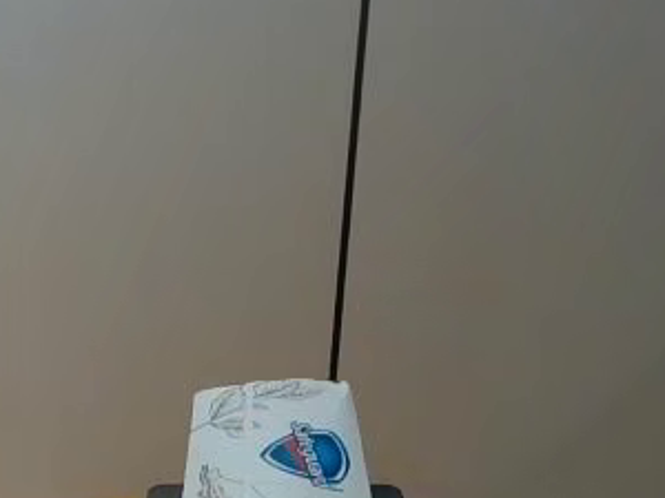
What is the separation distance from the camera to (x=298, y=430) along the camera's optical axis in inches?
6.58

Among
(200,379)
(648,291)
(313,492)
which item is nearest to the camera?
(313,492)

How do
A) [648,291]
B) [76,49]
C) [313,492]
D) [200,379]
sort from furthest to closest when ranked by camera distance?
[648,291] → [200,379] → [76,49] → [313,492]

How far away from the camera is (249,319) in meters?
0.43

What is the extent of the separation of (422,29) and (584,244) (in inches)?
5.20

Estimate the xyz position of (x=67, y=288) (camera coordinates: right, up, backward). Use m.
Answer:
(-0.128, -0.019, -0.411)

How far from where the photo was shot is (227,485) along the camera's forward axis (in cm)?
15.5

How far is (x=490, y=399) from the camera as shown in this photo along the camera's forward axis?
454 mm

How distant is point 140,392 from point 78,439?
0.04m

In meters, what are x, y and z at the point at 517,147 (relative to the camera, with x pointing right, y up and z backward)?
(0.087, 0.048, -0.440)

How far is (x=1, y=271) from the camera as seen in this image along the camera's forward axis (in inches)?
15.92

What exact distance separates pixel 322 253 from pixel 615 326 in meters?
0.15

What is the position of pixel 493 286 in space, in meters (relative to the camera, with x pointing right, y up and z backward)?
(0.078, -0.020, -0.447)

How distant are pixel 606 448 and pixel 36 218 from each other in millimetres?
314

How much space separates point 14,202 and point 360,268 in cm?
16.9

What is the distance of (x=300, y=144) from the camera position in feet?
1.39

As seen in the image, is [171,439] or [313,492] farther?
[171,439]

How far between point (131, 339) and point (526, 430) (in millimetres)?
208

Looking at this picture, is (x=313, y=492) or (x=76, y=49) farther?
(x=76, y=49)

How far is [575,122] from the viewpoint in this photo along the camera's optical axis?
44.3 centimetres

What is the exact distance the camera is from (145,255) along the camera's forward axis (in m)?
0.42

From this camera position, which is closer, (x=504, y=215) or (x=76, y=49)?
(x=76, y=49)

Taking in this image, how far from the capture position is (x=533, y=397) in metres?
0.46
